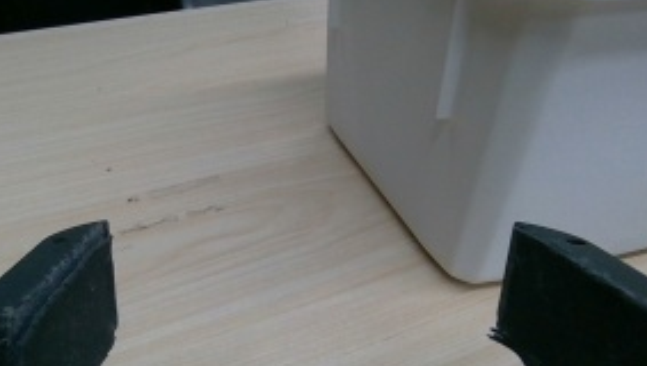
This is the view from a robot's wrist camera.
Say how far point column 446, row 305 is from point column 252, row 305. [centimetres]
8.0 centimetres
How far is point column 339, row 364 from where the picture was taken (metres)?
0.182 metres
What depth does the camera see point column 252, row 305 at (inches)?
7.9 inches
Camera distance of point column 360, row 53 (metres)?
0.250 metres
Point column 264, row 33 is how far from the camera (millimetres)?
454 millimetres
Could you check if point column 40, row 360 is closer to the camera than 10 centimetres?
yes
